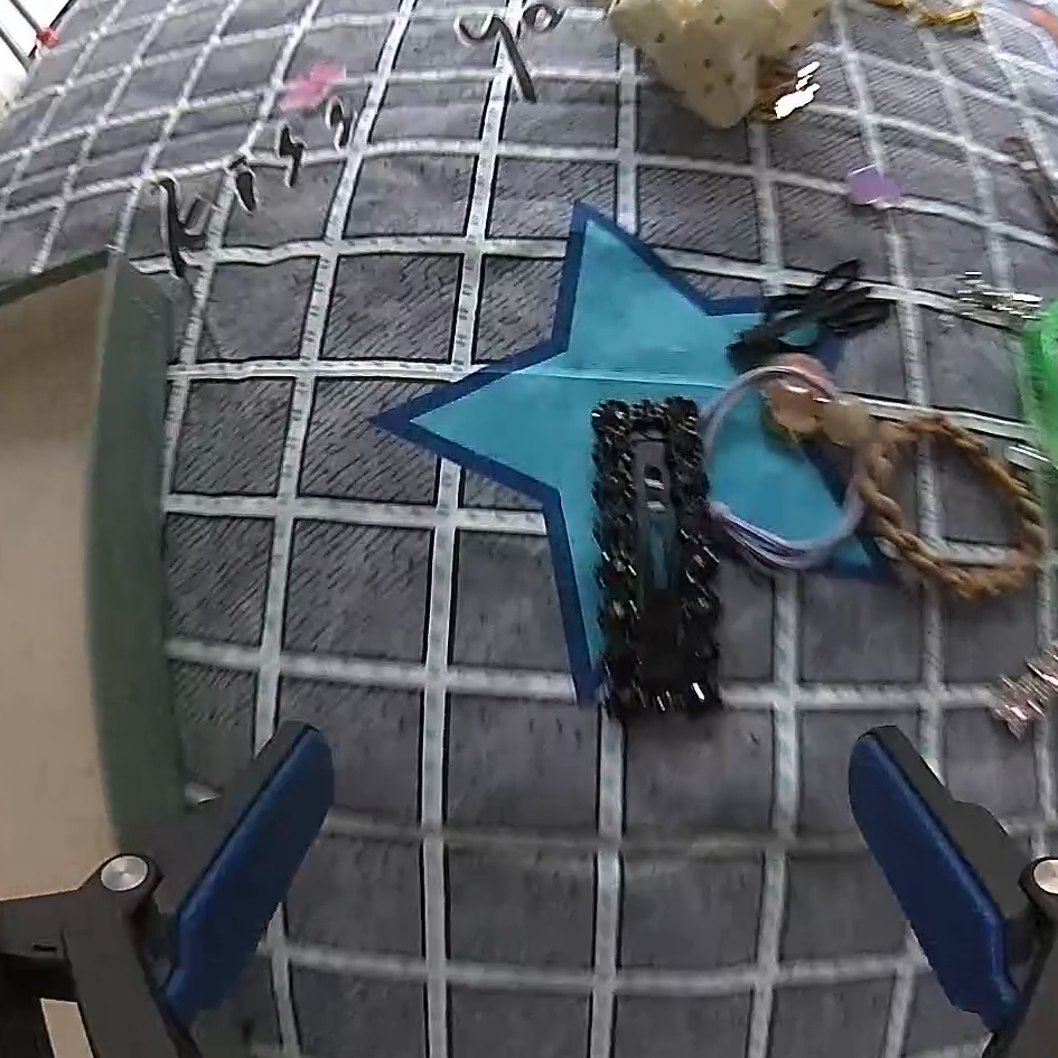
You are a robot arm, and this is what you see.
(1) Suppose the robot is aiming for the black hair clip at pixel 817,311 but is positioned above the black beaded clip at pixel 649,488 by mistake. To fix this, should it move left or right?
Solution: Right.
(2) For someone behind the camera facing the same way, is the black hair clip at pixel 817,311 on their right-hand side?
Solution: Yes.
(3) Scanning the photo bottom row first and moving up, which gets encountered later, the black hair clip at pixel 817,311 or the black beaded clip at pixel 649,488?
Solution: The black hair clip.
